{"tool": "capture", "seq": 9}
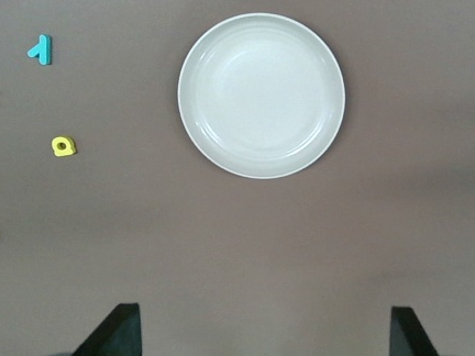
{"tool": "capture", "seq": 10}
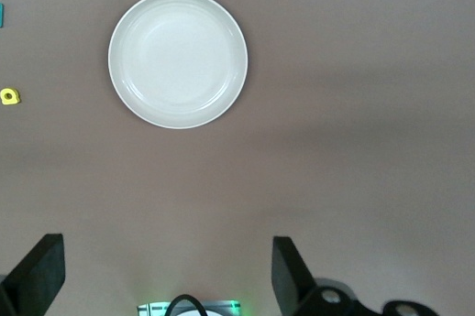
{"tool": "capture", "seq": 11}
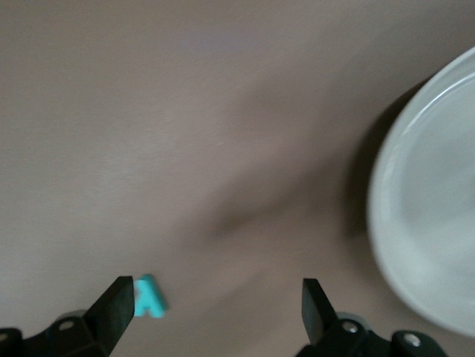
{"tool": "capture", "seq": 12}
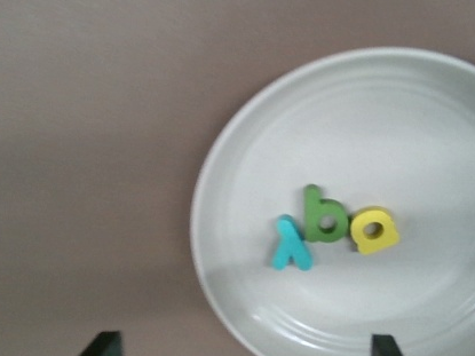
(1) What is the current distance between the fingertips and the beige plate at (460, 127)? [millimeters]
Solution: 155 mm away.
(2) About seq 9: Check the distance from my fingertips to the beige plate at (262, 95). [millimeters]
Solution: roughly 389 mm
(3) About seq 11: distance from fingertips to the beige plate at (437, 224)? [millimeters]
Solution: Around 156 mm to the beige plate at (437, 224).
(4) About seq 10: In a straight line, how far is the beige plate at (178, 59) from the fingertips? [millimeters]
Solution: Close to 388 mm.
